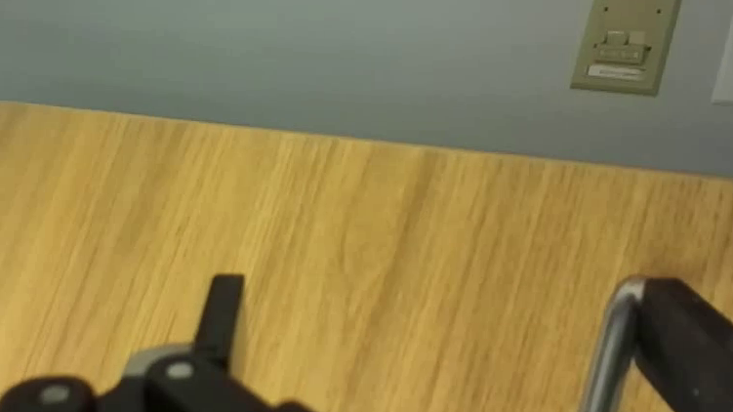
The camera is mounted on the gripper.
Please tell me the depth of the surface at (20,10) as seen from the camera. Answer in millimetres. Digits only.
1050
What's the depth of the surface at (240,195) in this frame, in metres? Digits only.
0.31
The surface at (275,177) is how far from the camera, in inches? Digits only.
12
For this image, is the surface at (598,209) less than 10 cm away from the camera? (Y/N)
N.
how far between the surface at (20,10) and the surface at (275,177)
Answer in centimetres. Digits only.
93
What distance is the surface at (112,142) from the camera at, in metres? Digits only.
0.36
